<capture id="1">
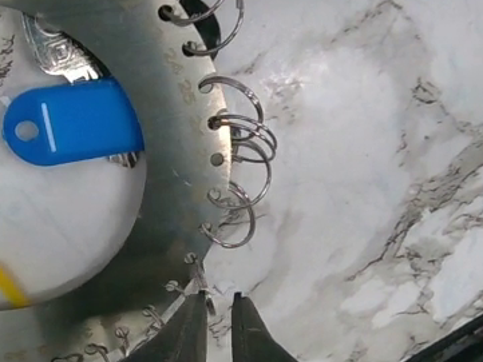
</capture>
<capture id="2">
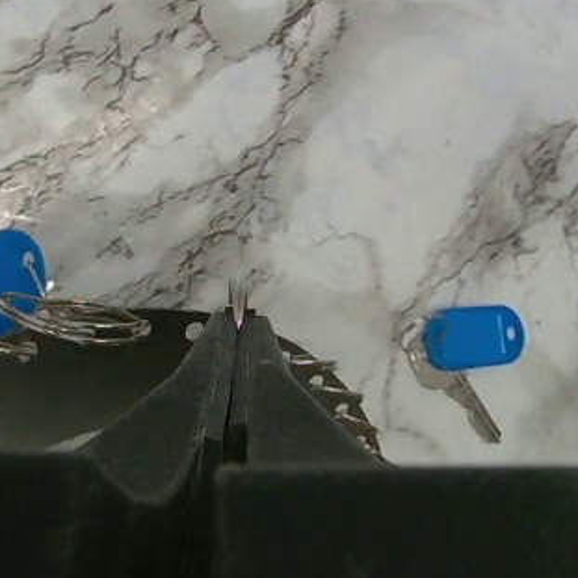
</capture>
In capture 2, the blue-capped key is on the right.
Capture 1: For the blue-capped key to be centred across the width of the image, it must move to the right.
